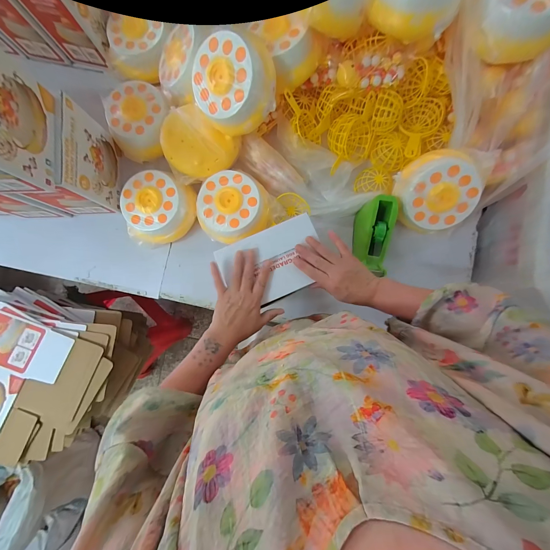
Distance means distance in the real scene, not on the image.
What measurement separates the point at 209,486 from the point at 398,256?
2.208ft

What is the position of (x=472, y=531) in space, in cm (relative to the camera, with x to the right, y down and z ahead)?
(10.7, 13.9, 13.5)

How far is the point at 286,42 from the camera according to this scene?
499mm

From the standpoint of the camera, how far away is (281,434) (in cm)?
19.9

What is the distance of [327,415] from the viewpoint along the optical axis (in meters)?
0.217

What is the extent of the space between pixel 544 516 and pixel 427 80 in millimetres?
744

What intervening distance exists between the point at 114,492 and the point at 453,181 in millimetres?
743

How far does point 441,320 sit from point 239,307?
31.6 cm

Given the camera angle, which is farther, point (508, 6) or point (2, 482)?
point (2, 482)

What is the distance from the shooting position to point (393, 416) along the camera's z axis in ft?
0.601

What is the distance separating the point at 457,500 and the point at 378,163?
0.688 meters

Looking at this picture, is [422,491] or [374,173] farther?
[374,173]

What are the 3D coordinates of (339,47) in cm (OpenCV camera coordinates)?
(14.9, -52.7, 57.5)

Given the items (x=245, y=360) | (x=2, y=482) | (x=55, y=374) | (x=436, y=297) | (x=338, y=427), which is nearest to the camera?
(x=338, y=427)

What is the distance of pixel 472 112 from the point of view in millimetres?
530

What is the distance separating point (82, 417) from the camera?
0.624m

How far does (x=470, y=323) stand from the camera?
1.117 ft

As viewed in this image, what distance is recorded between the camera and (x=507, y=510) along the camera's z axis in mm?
137

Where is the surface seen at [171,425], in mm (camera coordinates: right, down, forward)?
(-133, 193, 318)

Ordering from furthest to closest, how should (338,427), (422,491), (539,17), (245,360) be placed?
1. (539,17)
2. (245,360)
3. (338,427)
4. (422,491)

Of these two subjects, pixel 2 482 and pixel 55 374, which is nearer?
pixel 55 374

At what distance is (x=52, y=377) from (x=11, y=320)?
0.592ft

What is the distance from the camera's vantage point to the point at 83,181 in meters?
0.539
